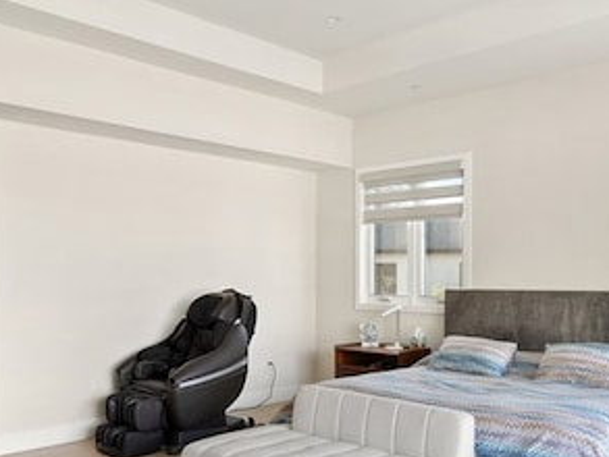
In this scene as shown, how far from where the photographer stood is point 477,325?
5.29 m

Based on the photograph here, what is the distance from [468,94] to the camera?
5698 millimetres

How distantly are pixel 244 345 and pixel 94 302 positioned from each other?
123cm

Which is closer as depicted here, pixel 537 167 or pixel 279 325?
pixel 537 167

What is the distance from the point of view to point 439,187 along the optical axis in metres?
5.89

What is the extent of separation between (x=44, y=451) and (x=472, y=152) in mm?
4117

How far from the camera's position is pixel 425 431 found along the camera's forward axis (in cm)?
303

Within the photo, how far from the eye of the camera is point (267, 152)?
589 centimetres

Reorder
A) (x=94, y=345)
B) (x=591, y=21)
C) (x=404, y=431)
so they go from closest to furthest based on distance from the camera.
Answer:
(x=404, y=431)
(x=591, y=21)
(x=94, y=345)

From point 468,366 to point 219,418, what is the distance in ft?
6.24

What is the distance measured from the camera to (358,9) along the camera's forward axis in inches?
185

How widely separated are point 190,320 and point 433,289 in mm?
2242

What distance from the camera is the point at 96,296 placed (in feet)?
16.6

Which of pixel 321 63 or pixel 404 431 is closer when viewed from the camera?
pixel 404 431

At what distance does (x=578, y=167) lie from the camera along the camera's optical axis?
5.00 m

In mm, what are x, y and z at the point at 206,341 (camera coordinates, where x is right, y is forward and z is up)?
(-797, 5212, -928)

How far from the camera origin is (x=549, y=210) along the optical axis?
16.9 feet

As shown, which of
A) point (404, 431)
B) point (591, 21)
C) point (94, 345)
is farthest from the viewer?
point (94, 345)

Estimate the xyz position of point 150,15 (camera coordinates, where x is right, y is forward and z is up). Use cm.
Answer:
(-103, 455, 140)

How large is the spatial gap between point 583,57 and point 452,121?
1.22 m

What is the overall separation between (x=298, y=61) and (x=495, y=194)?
1.95m

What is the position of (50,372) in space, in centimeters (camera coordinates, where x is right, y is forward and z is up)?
(-191, 476, -109)

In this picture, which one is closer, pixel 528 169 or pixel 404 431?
pixel 404 431
